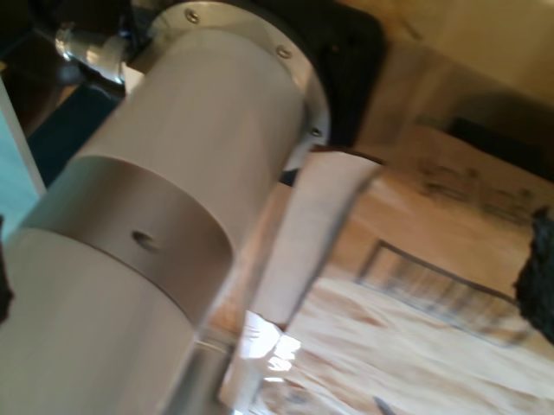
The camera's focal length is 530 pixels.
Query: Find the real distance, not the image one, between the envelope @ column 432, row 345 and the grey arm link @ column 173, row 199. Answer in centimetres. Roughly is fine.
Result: 17
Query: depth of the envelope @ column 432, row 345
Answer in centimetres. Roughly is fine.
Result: 29
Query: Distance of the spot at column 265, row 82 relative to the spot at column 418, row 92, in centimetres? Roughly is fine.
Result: 9
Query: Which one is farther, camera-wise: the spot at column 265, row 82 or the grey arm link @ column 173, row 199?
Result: spot at column 265, row 82
